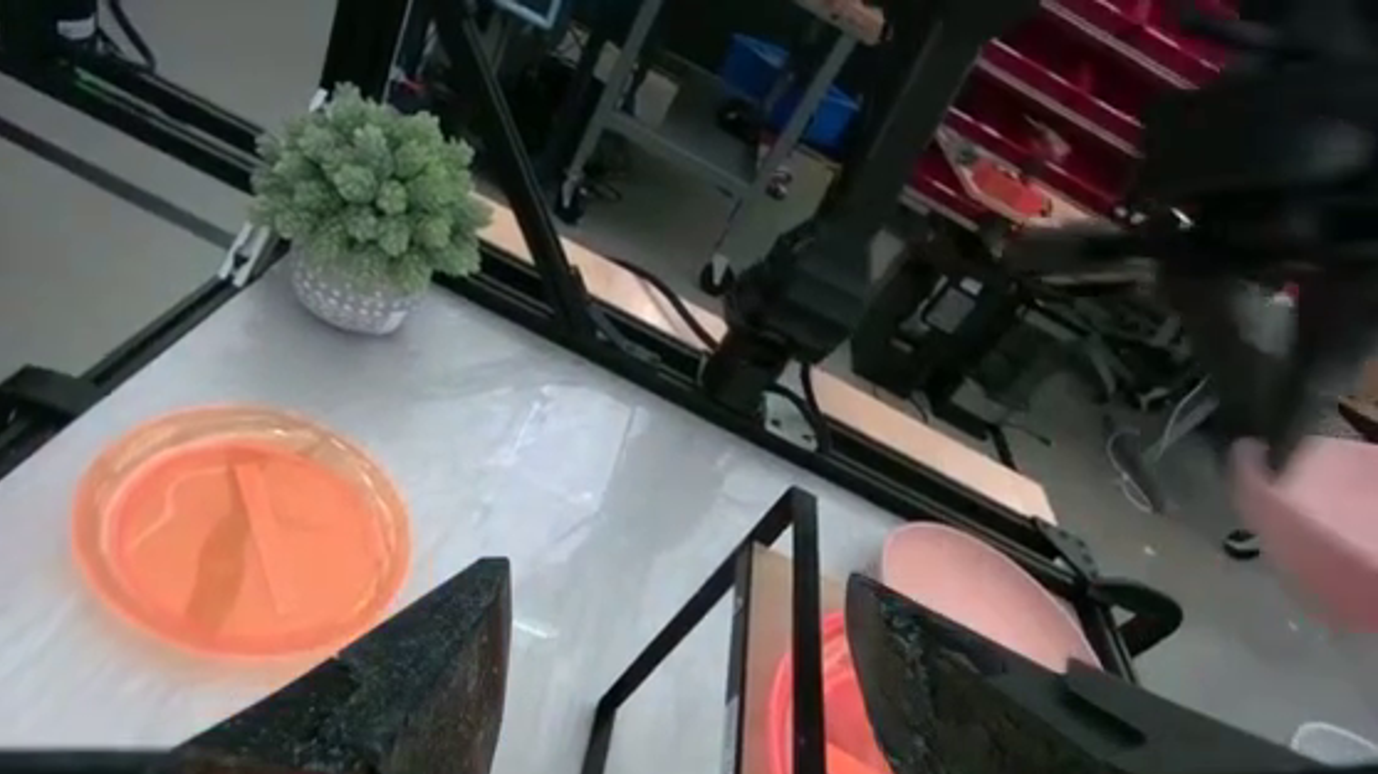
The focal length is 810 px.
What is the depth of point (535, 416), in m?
0.564
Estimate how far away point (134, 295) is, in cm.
171.6
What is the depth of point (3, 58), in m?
0.603
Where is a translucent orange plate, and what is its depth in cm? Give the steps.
Position in the image: (243, 527)
Edges: (72, 530), (406, 530)
Size in the image = 406 − 72 = 334 px
Real size ≈ 15.3 cm
Depth = focal length × real size ÷ size in the image = 810 × 15.3 ÷ 334 = 37.1 cm
